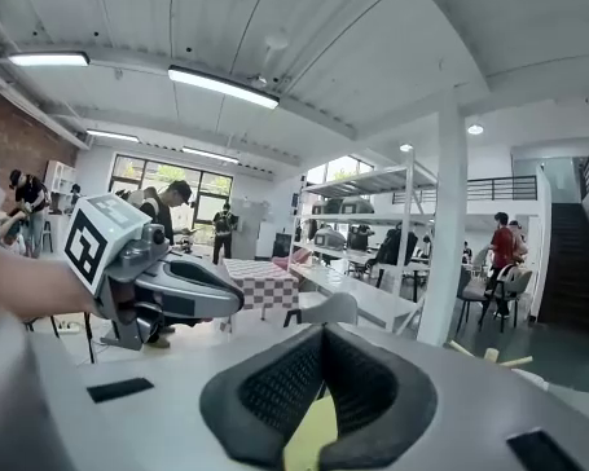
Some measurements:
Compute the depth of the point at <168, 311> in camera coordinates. 6.7 in
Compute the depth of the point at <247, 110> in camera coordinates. 103.1 in
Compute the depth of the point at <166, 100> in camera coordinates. 94.2 in
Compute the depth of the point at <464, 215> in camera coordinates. 53.6 in
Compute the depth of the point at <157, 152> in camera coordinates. 179.8 in
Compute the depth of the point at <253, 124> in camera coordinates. 119.4 in
